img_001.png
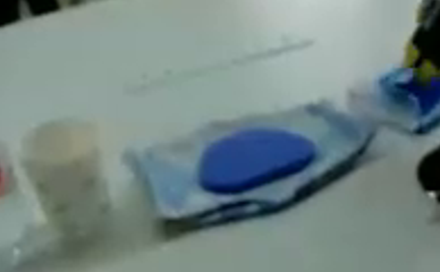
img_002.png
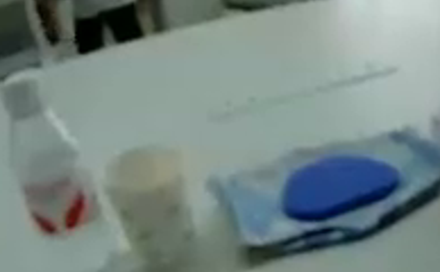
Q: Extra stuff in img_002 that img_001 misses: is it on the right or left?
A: left
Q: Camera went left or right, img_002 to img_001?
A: right
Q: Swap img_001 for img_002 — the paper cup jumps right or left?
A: right
